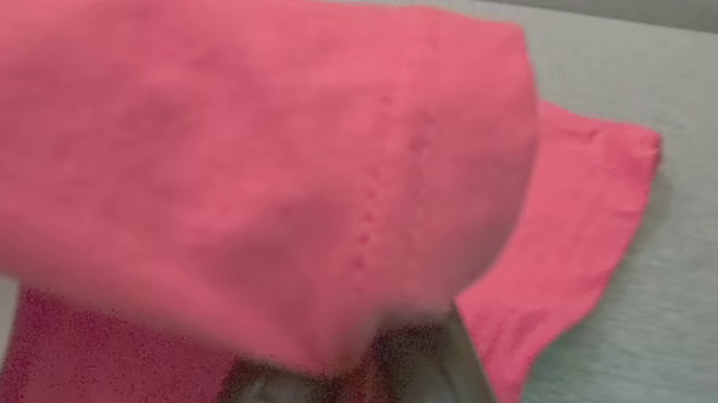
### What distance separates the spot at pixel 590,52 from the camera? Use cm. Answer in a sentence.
The spot at pixel 590,52 is at a depth of 28.6 cm.

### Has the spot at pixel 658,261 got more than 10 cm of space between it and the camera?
Yes

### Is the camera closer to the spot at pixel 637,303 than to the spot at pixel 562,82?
Yes

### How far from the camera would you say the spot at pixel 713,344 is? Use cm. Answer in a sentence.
Looking through the camera, the spot at pixel 713,344 is about 17.8 cm away.

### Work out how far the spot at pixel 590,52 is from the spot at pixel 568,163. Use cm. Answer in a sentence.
distance from the spot at pixel 590,52 to the spot at pixel 568,163 is roughly 9.8 cm

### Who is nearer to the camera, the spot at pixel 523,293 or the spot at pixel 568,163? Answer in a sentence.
Between the spot at pixel 523,293 and the spot at pixel 568,163, the one that comes first in depth is the spot at pixel 523,293.

